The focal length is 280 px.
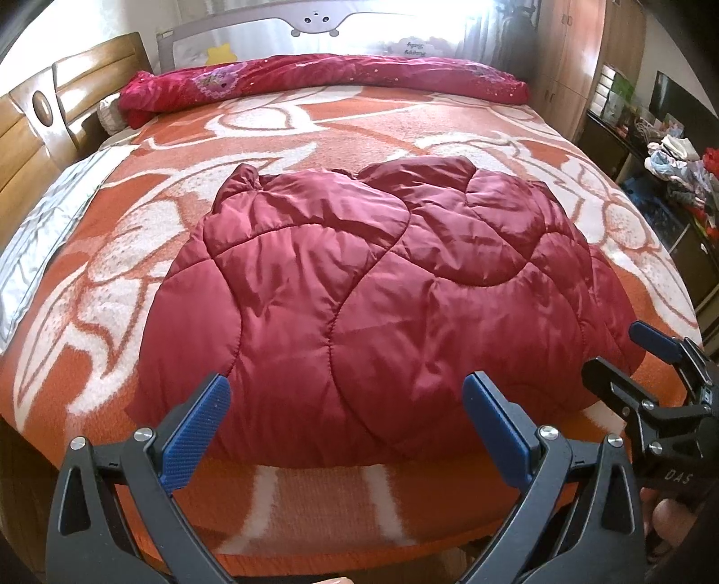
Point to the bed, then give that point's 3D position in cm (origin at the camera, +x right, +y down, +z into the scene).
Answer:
(314, 507), at (-2.7, 18.3, 18.5)

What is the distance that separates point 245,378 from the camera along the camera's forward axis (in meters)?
0.15

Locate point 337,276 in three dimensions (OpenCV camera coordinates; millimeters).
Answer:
(-5, -12, 188)

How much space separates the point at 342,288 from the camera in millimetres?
184

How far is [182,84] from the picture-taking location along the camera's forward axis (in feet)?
2.28

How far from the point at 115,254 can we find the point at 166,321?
0.33 m

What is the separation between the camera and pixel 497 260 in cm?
19.3

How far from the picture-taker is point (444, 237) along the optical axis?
20.8 centimetres

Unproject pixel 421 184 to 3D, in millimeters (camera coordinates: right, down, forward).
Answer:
(79, -114, 264)

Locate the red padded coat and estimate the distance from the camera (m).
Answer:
[382,292], 0.181 m

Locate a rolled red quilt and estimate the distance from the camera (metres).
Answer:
(324, 81), 0.794 metres

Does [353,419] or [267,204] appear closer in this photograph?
[353,419]

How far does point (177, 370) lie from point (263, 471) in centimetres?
11.8

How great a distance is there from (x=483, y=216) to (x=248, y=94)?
98.1 centimetres

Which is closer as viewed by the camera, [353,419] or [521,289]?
[353,419]

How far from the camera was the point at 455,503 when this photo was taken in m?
0.18

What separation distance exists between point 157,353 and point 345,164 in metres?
0.43

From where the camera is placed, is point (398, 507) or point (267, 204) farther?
point (267, 204)

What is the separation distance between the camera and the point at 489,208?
0.24 metres

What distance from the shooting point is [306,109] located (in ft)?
2.14
